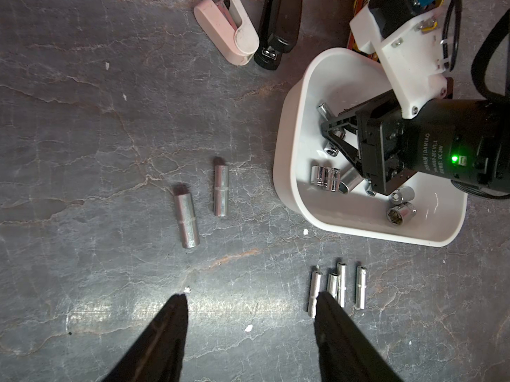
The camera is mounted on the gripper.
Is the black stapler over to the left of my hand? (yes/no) No.
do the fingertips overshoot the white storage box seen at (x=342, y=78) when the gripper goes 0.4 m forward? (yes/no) Yes.
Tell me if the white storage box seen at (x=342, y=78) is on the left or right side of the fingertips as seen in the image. Right.
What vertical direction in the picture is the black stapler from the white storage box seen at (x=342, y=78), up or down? Up.
